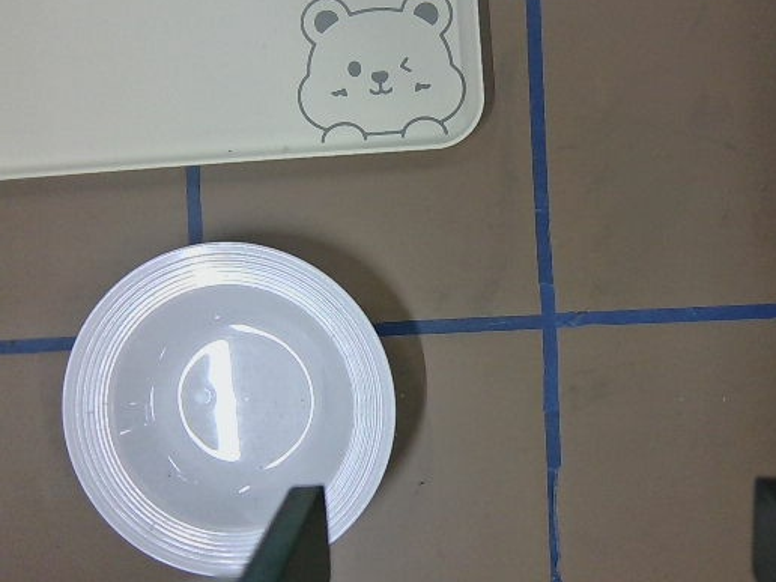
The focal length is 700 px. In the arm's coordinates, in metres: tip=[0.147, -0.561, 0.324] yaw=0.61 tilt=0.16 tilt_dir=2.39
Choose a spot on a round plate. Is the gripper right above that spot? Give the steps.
Round plate: at (229, 384)
Spot straight below the gripper: (520, 349)
Offset right in the picture ≈ -0.203 m
Offset up in the picture ≈ -0.019 m
Picture right, in the arm's axes = (cos(yaw), sin(yaw)) = (cos(0.61), sin(0.61)) = (0.820, 0.573)
Picture up, in the arm's axes = (-sin(yaw), cos(yaw)) = (-0.573, 0.820)
Move = offset right · picture right + offset up · picture up = -0.203 · (0.820, 0.573) + (-0.019) · (-0.573, 0.820) = (-0.156, -0.132) m
Target = tip + move = (0.147, -0.561) + (-0.156, -0.132) = (-0.009, -0.693) m
Length of the move = √((-0.156)² + (-0.132)²) = 0.204 m
Lined up (within 0.02 m)? 0.204 ≥ 0.02, so no
